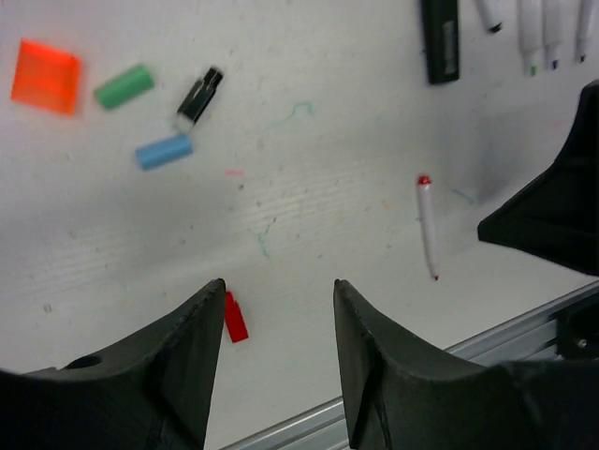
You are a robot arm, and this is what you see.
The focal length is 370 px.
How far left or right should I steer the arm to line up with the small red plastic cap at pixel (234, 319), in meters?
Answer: 0.038 meters to the left
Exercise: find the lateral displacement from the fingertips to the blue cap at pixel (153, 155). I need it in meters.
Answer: 0.078 meters to the left
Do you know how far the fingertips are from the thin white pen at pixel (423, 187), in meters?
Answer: 0.175 meters
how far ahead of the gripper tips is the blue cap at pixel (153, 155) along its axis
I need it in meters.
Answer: 0.088 meters
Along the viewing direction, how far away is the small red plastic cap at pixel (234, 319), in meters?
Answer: 0.241 meters
